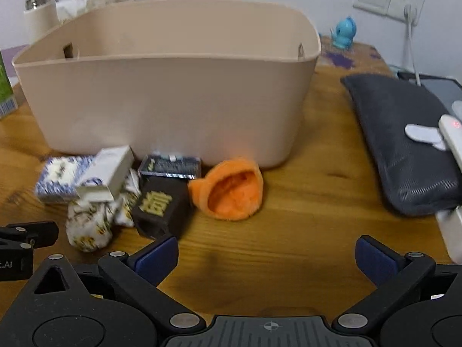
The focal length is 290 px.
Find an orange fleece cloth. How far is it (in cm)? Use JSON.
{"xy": [231, 192], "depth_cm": 23.3}
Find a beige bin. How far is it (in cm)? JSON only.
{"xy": [207, 79], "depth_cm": 18.4}
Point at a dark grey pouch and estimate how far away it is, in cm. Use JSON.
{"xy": [421, 178], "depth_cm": 23.1}
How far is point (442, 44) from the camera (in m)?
0.590
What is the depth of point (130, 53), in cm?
35.1
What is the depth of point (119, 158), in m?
0.212
